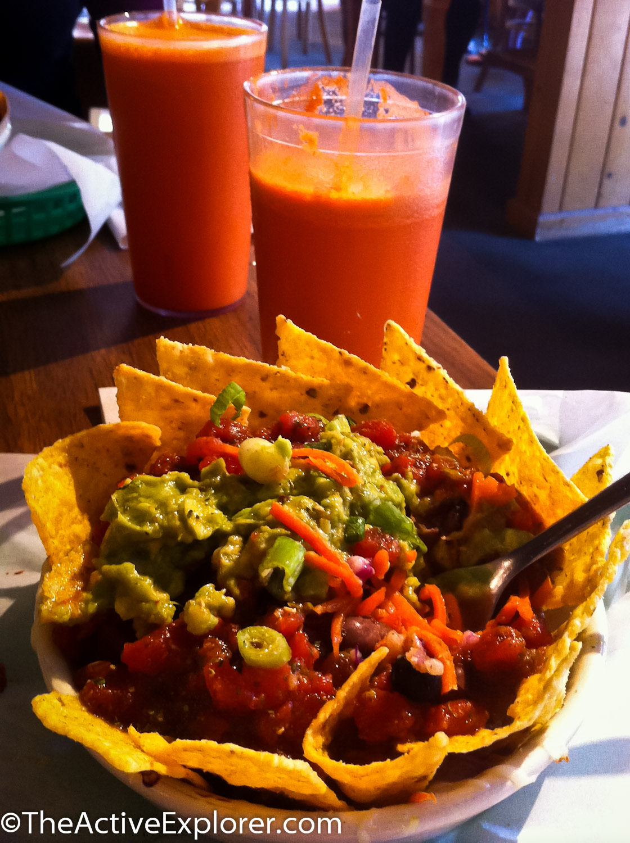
How far are the shredded carrot @ (319, 549) and the tall glass @ (182, 153) from each other?
about 24.9 centimetres
How far are the point at (273, 559) and the tortilla chip @ (244, 768) from each other?
about 6.3 centimetres
How far are the point at (102, 709) and the diced tomato @ (162, 651) from each other?
about 2.4 centimetres
How far are the point at (301, 660) and the point at (376, 376) from each other?
about 13.2 centimetres
Tell me if the tall glass @ (182, 153) is farther away than the shredded carrot @ (319, 549).
yes
